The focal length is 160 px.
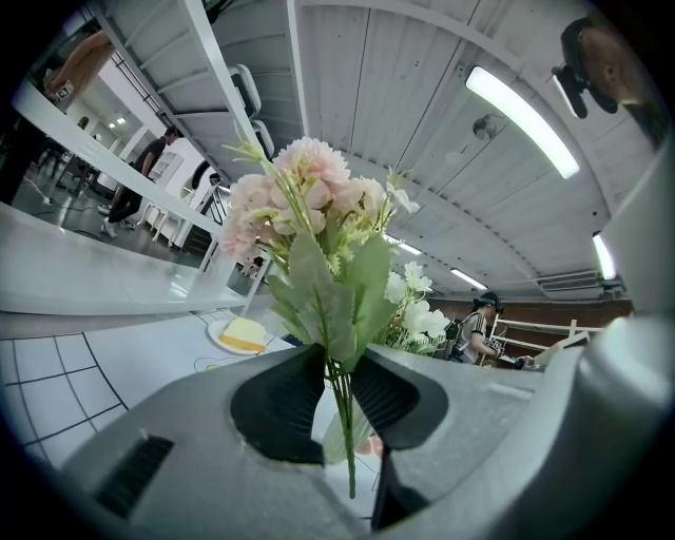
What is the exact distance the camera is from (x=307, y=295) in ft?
0.29

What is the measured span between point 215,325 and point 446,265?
15.810 feet

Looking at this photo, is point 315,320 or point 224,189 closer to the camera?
point 315,320

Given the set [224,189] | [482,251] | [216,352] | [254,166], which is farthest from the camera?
[224,189]

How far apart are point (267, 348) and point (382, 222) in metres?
0.46

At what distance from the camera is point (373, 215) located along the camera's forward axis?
0.11m

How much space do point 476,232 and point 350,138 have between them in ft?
8.01

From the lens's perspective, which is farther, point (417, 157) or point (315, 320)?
point (417, 157)

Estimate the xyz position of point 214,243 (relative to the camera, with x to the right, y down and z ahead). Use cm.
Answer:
(-119.9, -22.2, 132.3)

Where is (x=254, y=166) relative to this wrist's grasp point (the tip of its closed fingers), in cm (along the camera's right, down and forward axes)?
(-47.3, -61.6, 64.0)

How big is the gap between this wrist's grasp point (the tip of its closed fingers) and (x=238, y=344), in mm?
359

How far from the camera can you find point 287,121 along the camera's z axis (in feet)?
2.77

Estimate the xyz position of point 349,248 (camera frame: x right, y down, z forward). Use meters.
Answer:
(0.008, -0.011, 0.102)

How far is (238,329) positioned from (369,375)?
1.383ft

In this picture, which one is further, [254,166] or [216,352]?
[254,166]

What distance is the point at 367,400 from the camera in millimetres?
81

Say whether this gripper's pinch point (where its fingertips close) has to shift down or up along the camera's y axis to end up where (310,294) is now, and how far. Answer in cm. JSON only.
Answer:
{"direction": "up", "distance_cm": 3.7}

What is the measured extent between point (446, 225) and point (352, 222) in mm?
3234

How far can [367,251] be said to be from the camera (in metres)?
0.09

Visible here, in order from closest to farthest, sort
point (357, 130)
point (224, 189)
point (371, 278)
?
1. point (371, 278)
2. point (357, 130)
3. point (224, 189)

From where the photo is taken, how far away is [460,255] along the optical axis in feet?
10.43

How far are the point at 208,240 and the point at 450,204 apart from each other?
16.963ft

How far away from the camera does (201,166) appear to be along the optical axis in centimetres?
86.1

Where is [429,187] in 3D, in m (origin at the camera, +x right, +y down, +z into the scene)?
(1.383, -1.178, 2.041)

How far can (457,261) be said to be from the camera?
11.339 feet

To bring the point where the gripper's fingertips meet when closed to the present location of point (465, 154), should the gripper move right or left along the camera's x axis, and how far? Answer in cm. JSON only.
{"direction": "right", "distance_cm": 144.5}

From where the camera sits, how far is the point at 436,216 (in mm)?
2493
